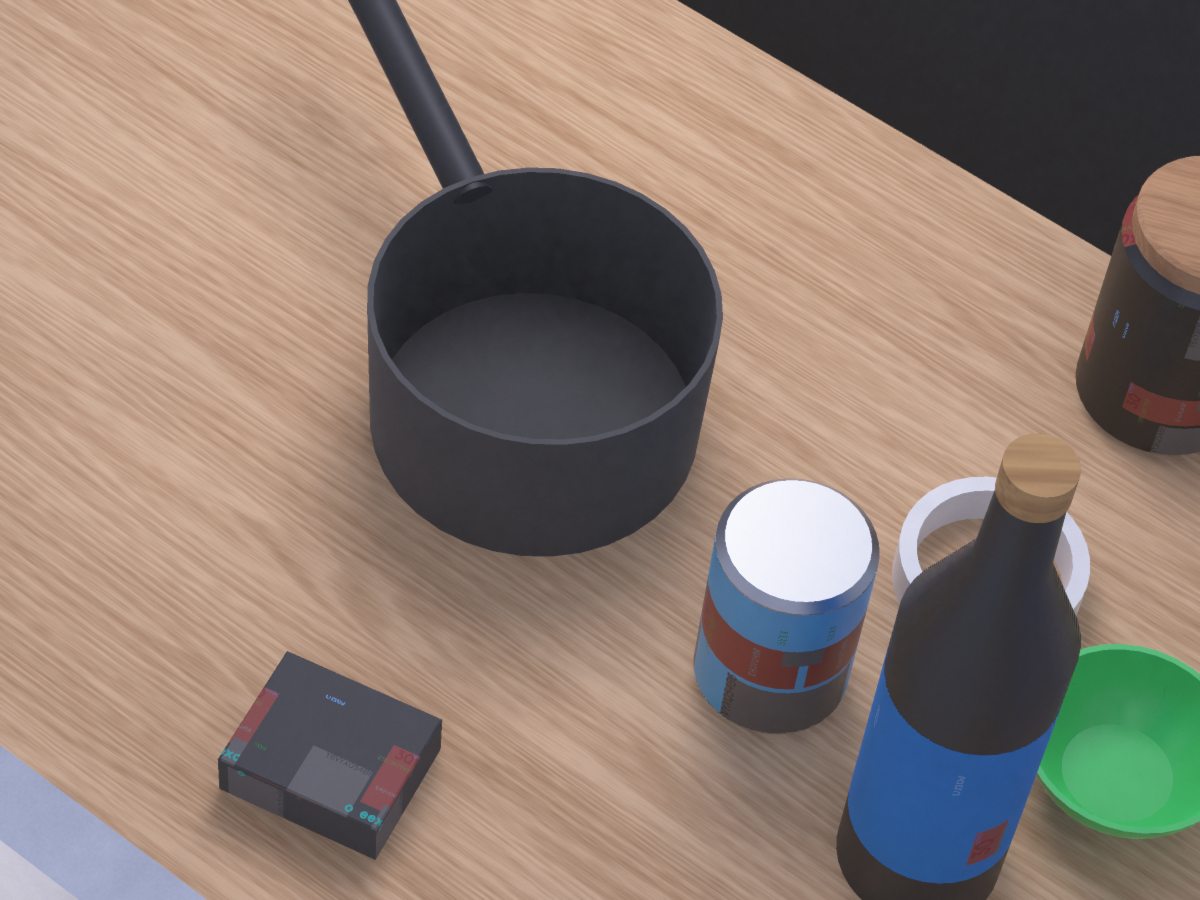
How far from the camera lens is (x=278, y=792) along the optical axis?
1.369 meters

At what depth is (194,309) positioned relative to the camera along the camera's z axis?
1558 mm

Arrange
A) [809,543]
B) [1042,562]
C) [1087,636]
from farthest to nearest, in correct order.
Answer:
[1087,636] > [809,543] > [1042,562]

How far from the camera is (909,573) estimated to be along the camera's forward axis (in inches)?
57.60

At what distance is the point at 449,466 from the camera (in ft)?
4.724

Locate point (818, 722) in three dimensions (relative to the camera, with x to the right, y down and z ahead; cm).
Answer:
(10.2, 12.8, 143.2)

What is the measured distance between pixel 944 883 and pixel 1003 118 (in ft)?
2.410

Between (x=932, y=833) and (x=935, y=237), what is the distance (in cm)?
41.8

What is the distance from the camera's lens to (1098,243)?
197.1 cm

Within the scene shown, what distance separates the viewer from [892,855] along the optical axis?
133.9cm

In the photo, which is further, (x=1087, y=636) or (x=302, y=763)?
(x=1087, y=636)

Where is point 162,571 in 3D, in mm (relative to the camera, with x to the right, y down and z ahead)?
(-209, 58, 1462)

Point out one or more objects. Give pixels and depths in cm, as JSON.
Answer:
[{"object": "box", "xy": [330, 754], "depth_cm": 137.6}, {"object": "can", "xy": [784, 605], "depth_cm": 134.5}]

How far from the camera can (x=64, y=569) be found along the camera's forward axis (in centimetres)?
145.8

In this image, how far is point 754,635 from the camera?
1.367 metres

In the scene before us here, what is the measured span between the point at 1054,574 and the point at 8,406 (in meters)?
0.565

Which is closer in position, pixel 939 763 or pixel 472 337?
pixel 939 763

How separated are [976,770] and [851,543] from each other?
0.141 metres
